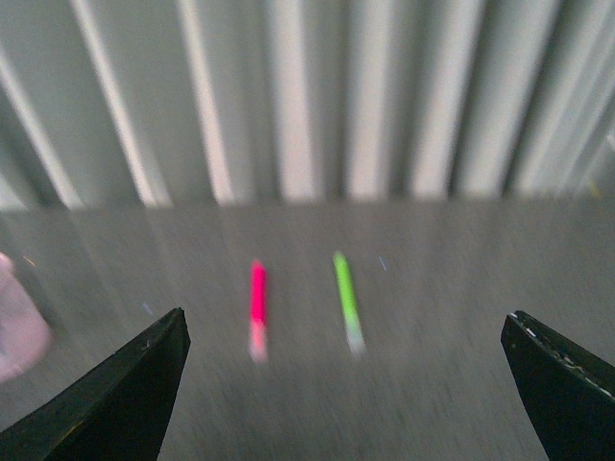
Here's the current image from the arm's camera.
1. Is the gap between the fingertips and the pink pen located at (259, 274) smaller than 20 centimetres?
no
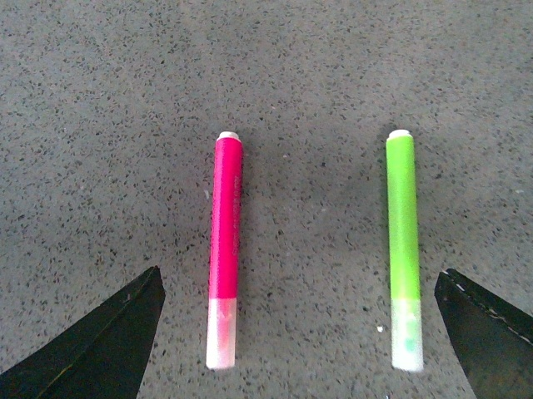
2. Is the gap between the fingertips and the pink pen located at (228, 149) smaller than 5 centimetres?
no
